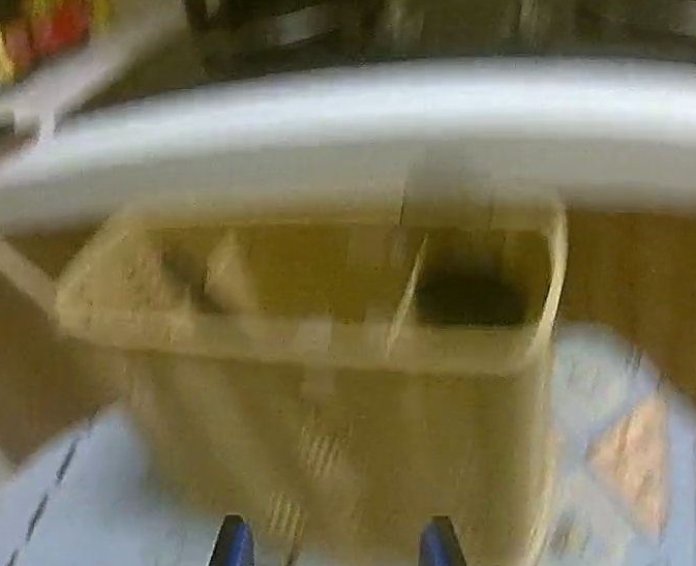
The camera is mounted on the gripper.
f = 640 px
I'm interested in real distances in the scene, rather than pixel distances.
Question: I'm wondering how far the spot at pixel (485, 482) is from the spot at pixel (31, 557). Roughly is fine. Tell me briefly.
Answer: Straight line: 267 millimetres.

Question: I'm wondering how far the spot at pixel (98, 55) is from the spot at pixel (334, 255). Roughly is fine. Tell me briefly.
Answer: Straight line: 691 millimetres.

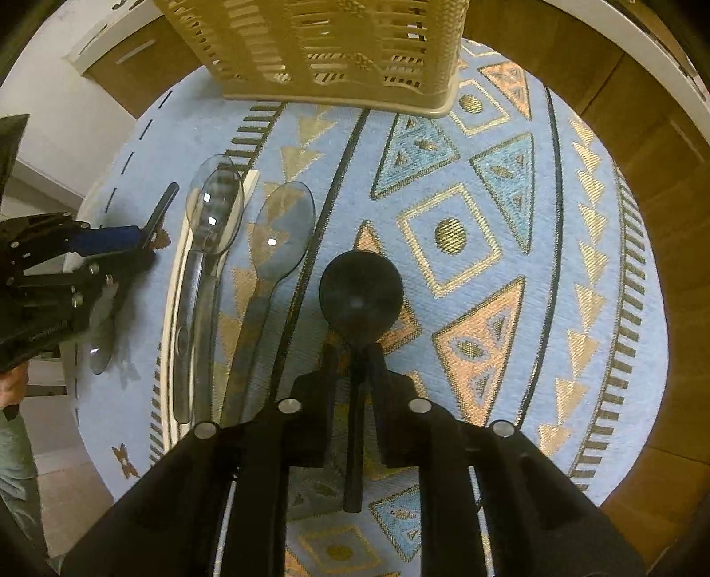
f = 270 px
Question: I'm wondering how far the spot at pixel (259, 194) is from the spot at pixel (194, 293). Roughly is fine. Tell me briefly.
Answer: Straight line: 72 millimetres.

Question: I'm wondering how far the spot at pixel (190, 252) is from the spot at pixel (361, 306). Roughly is fine. Tell me briefly.
Answer: Straight line: 115 millimetres.

